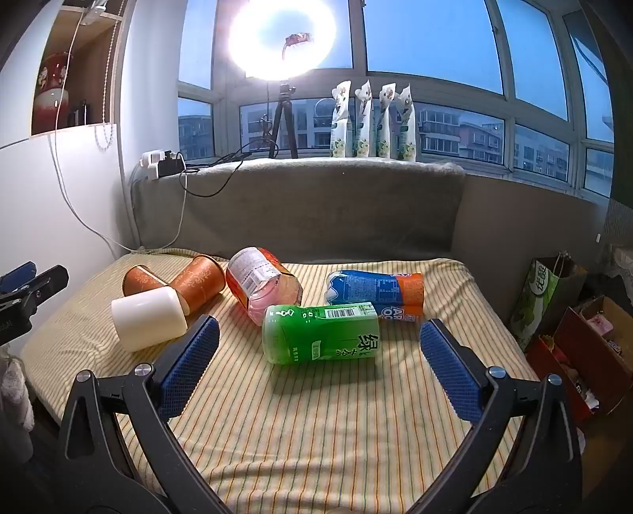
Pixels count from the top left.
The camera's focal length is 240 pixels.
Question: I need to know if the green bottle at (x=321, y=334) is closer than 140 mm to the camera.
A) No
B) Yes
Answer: A) No

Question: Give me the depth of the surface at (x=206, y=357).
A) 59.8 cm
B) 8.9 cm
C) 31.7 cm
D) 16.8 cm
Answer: B) 8.9 cm

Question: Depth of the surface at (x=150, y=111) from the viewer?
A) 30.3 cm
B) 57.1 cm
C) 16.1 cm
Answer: B) 57.1 cm

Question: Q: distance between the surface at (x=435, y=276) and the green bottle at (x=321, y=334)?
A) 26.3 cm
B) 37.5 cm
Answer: A) 26.3 cm

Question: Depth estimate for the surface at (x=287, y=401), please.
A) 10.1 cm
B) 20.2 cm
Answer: B) 20.2 cm

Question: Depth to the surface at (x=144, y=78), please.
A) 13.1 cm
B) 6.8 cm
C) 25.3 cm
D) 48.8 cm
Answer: D) 48.8 cm

